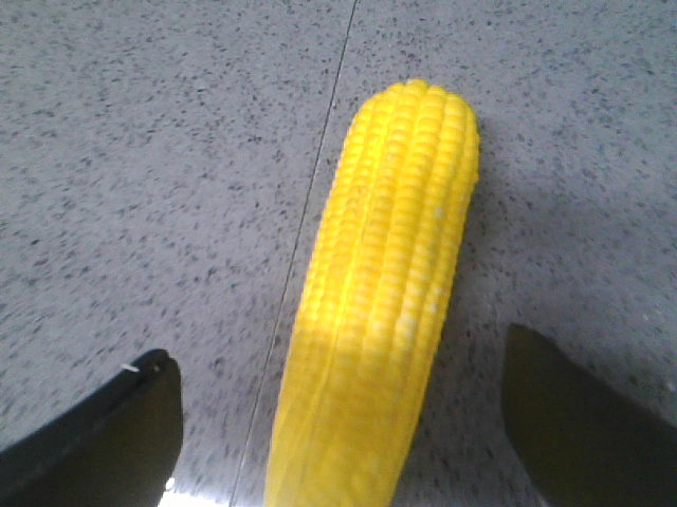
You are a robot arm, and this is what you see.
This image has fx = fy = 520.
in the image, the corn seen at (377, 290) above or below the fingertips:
above
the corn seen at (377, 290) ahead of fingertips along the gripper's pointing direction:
1.9 in
